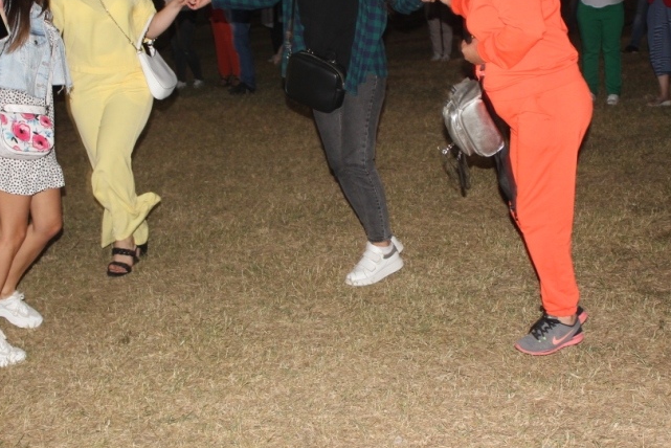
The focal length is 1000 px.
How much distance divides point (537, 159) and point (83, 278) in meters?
3.01

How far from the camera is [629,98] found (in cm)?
1086

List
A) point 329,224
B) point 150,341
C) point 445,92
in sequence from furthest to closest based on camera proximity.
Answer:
point 445,92 → point 329,224 → point 150,341

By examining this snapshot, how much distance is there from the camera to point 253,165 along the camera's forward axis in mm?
8783

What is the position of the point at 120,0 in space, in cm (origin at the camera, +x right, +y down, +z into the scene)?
(-120, -126, 563)

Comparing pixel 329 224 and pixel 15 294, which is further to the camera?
pixel 329 224

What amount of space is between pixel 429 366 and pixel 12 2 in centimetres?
252

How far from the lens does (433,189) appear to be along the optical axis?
758 centimetres

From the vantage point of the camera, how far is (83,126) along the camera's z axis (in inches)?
230

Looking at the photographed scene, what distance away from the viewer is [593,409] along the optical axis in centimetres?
403

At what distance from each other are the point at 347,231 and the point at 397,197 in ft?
2.95

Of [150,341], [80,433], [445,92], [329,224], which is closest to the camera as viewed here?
[80,433]

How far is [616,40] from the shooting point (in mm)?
10287

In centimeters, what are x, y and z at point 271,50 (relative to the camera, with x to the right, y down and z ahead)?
(-117, -319, 1840)

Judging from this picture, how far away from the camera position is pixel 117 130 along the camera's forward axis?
573 cm

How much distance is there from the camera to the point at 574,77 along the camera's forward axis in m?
4.28

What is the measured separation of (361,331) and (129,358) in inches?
44.4

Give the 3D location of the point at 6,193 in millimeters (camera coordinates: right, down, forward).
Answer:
(-1502, -142, 4626)

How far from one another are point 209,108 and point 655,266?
7.24m

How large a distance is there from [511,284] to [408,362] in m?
1.17

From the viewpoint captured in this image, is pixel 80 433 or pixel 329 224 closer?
pixel 80 433

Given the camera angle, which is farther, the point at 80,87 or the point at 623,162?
the point at 623,162

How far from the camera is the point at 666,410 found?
398 cm
